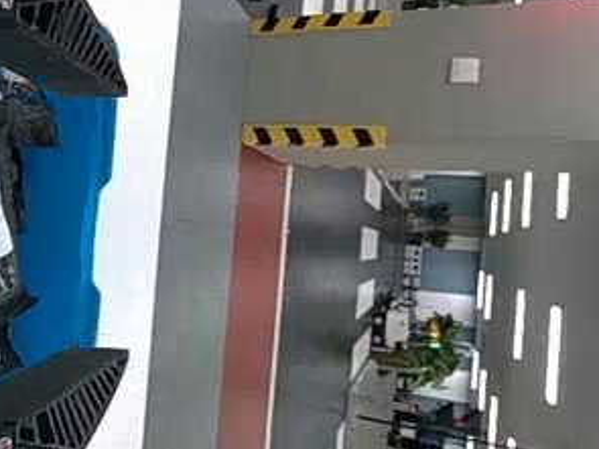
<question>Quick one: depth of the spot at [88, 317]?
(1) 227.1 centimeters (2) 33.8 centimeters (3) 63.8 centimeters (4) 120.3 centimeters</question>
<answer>2</answer>
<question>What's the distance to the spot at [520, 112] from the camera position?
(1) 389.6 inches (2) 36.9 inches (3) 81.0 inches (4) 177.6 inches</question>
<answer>3</answer>
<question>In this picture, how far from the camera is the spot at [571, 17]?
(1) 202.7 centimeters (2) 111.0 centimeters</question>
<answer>1</answer>
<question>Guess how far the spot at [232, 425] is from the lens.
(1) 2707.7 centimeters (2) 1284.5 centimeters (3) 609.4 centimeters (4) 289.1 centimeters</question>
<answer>4</answer>
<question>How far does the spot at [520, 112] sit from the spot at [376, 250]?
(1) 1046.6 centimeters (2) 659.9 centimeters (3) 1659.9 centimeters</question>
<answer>2</answer>
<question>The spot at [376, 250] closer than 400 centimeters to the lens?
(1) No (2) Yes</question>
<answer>1</answer>
